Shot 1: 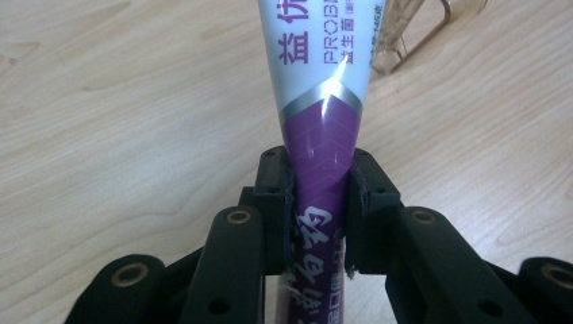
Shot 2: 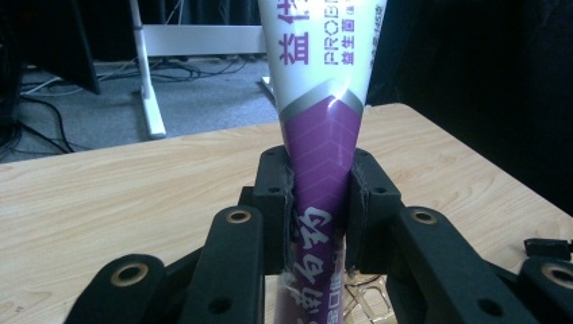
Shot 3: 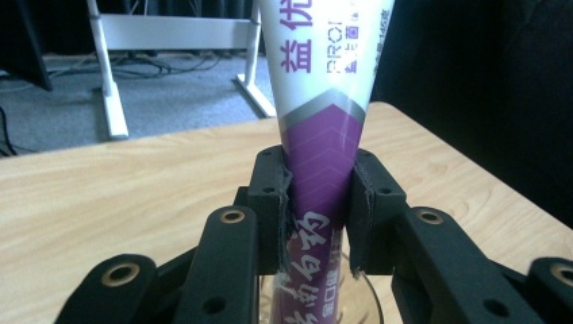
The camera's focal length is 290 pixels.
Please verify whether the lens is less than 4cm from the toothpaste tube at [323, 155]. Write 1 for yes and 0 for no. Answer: 0
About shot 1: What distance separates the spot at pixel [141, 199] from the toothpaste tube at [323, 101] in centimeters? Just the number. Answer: 15.5
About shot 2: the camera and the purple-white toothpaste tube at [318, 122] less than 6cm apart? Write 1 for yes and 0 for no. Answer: 0
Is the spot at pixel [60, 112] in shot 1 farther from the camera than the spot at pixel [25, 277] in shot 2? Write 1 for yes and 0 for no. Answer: 0
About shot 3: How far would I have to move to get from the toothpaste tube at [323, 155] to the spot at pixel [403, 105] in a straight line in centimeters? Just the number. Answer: 150.2
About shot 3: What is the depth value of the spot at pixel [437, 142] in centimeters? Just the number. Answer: 48.8
